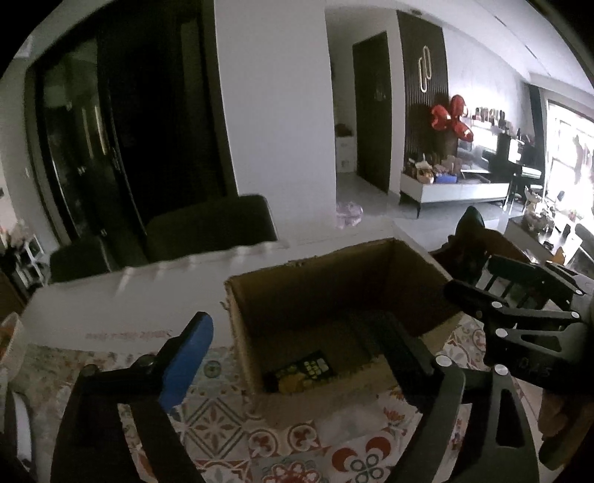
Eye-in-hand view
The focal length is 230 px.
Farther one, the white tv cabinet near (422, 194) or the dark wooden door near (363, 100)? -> dark wooden door
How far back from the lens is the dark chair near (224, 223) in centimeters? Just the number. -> 58.9
